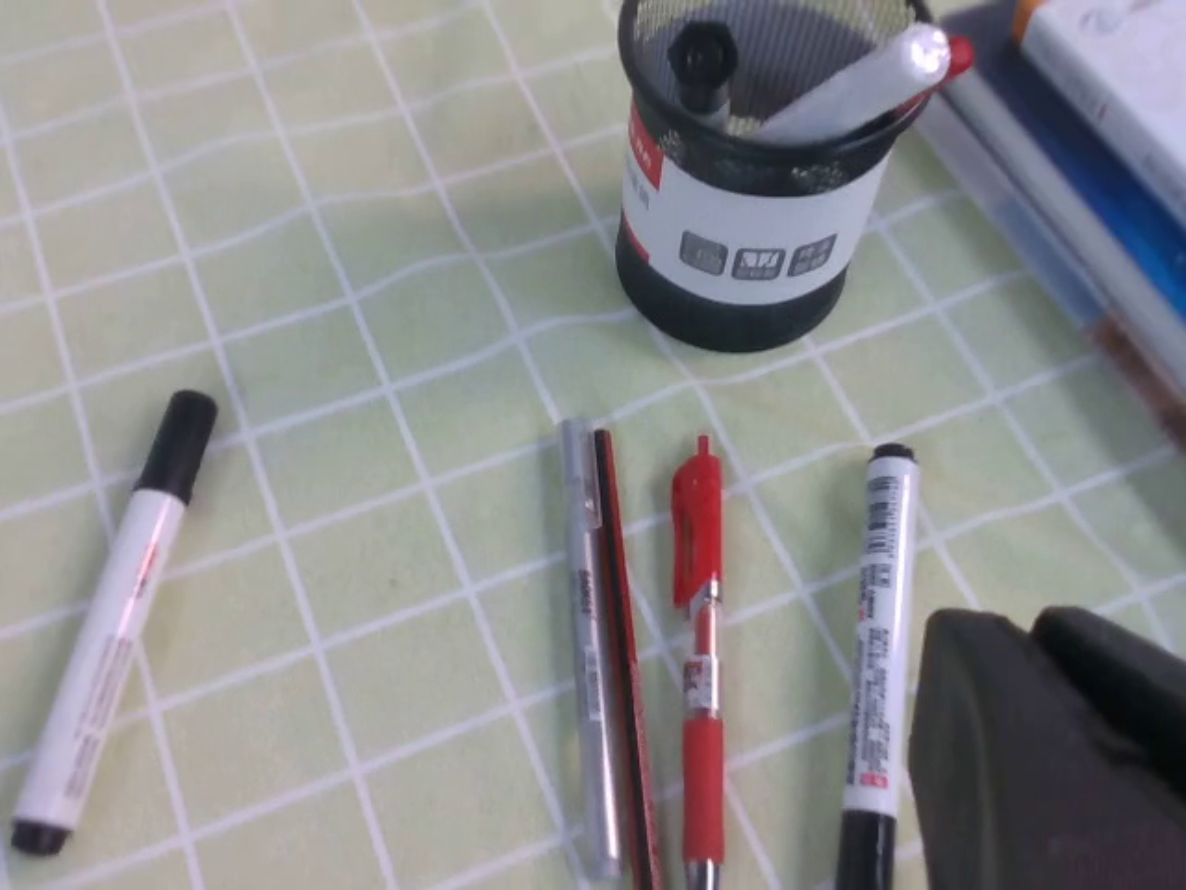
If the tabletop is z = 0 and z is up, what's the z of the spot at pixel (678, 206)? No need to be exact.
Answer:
The spot at pixel (678, 206) is 62 millimeters above the tabletop.
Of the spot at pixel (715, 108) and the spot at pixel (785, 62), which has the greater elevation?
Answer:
Of the spot at pixel (715, 108) and the spot at pixel (785, 62), the spot at pixel (715, 108) is higher.
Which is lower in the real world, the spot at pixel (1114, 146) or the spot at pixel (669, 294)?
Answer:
Of the spot at pixel (1114, 146) and the spot at pixel (669, 294), the spot at pixel (669, 294) is lower.
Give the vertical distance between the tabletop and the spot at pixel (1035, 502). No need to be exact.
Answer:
Measured up from the tabletop, the spot at pixel (1035, 502) is at 0 millimeters.
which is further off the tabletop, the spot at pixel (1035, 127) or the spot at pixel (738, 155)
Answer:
The one that's higher is the spot at pixel (738, 155).
